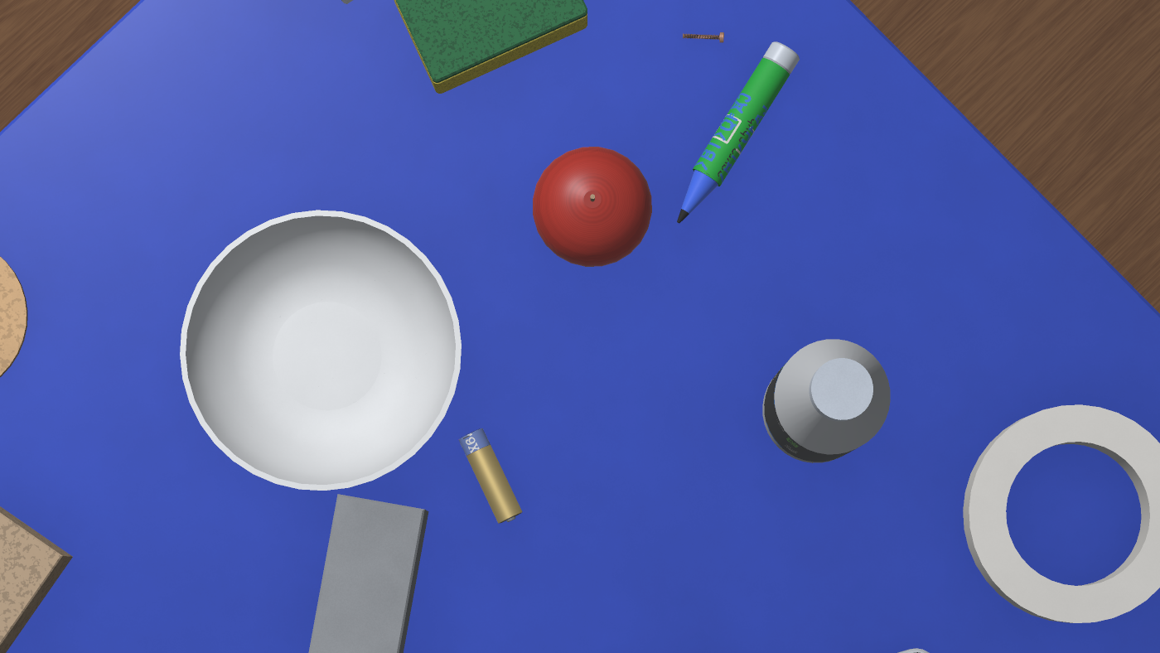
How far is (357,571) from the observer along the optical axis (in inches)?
60.02

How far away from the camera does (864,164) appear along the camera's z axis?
1588mm

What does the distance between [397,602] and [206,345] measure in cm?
17.1

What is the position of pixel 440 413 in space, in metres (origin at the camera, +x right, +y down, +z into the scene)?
(-0.073, 0.045, 1.531)

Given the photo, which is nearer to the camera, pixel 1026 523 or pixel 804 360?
pixel 804 360

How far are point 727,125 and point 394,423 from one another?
0.785 ft

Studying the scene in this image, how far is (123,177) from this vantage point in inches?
62.47

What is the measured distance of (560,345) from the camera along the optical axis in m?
1.578

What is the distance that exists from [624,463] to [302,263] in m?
0.203

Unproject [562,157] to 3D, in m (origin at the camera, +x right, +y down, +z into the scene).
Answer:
(-0.009, -0.089, 1.545)

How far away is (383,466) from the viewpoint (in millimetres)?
1533

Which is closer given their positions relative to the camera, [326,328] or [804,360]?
[804,360]

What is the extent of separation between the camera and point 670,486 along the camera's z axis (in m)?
1.571

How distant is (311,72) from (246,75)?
0.035 m

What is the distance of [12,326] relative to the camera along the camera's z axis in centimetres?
157.5

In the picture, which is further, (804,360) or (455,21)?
(455,21)

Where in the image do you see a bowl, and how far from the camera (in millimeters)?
[321,350], 1574 millimeters

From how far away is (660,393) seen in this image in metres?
1.576
